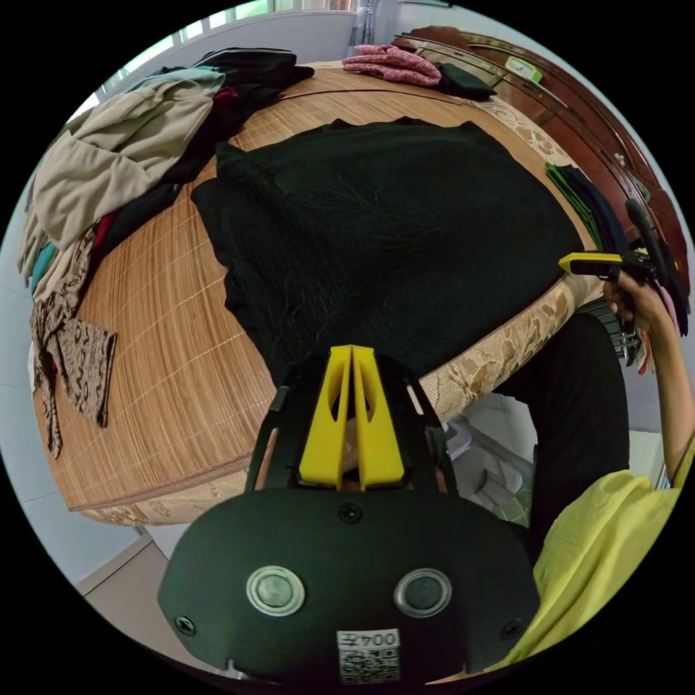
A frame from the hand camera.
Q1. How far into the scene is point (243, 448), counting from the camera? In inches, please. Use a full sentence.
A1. The z-distance from the camera to point (243, 448) is 6.7 in.

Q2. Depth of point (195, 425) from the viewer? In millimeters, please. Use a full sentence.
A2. From the lens, point (195, 425) is about 168 mm away.

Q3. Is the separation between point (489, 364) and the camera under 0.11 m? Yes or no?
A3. no

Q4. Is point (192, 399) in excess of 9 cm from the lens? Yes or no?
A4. yes

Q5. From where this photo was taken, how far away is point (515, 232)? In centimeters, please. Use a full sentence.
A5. The depth of point (515, 232) is 20.0 cm.

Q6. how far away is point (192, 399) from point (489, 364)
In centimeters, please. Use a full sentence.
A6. The distance of point (489, 364) from point (192, 399) is about 32.7 cm.

